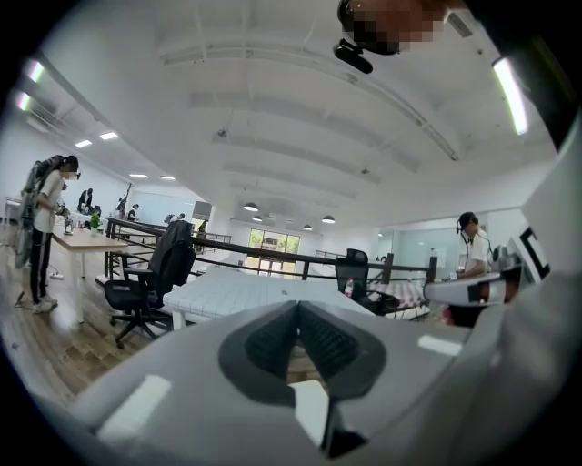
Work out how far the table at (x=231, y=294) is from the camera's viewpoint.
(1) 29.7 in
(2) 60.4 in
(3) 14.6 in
1
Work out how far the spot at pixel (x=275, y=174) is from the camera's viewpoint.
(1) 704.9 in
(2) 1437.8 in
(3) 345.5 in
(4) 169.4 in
4
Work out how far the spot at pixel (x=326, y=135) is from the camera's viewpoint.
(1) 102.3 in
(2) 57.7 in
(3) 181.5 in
1
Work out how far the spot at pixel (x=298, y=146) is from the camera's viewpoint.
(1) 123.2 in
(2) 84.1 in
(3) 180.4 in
1
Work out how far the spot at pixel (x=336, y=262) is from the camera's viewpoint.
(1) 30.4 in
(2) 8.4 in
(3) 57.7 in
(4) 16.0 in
3
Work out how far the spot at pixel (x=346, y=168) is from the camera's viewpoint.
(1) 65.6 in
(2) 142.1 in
2
